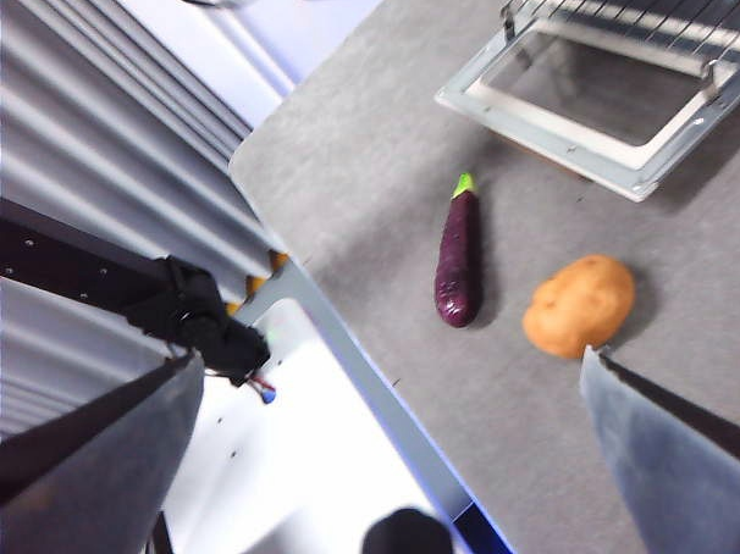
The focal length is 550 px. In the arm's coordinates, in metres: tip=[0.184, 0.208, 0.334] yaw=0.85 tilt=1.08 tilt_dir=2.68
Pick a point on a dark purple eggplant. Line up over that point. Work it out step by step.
Dark purple eggplant: pixel (457, 282)
Where the gripper would land: below the image
Offset right in the image ≈ -0.078 m
Offset up in the image ≈ 0.227 m
Image right, in the arm's axes = (cos(yaw), sin(yaw)) = (cos(0.85), sin(0.85)) = (0.660, 0.751)
Image up, in the arm's axes = (-sin(yaw), cos(yaw)) = (-0.751, 0.660)
Move = offset right * image right + offset up * image up = -0.078 * (0.660, 0.751) + 0.227 * (-0.751, 0.660) = (-0.222, 0.091) m
Target = tip + move = (0.184, 0.208) + (-0.222, 0.091) = (-0.038, 0.299) m
Length of the move = sqrt((-0.222)^2 + 0.091^2) = 0.240 m
Lined up already (within 0.02 m)? 0.240 >= 0.02, so no
